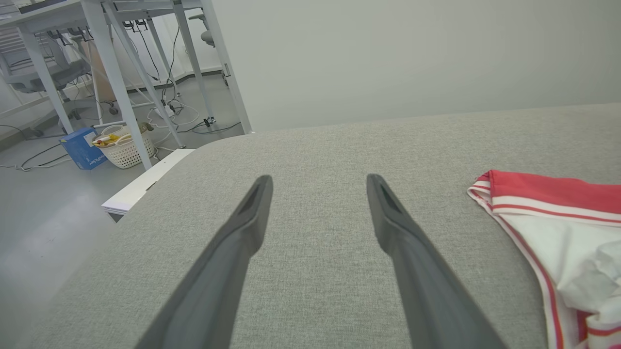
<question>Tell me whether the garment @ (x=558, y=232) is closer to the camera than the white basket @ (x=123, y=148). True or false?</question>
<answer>True.</answer>
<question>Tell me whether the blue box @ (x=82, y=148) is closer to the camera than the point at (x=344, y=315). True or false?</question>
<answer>False.</answer>
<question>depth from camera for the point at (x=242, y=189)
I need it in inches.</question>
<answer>12.6in.</answer>
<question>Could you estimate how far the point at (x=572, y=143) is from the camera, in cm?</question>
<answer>28.4cm.</answer>
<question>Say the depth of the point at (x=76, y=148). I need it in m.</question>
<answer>1.281m.</answer>
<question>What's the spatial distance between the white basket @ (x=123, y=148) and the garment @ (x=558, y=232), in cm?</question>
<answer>154.2cm.</answer>
